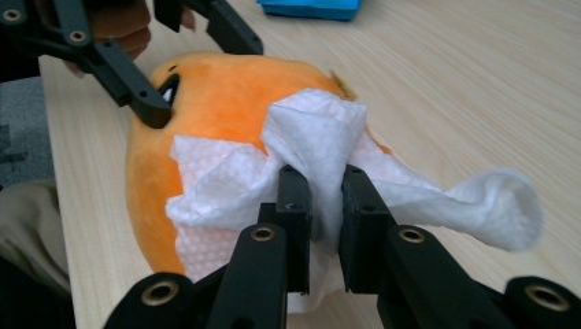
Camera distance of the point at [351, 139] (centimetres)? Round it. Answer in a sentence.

The picture puts the point at [351, 139] at a depth of 10cm.

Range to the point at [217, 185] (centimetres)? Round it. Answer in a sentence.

The distance from the camera to the point at [217, 185] comes out to 9cm.

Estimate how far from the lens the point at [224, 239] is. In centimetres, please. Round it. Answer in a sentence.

Judging by eye, the point at [224, 239] is 9cm from the camera.

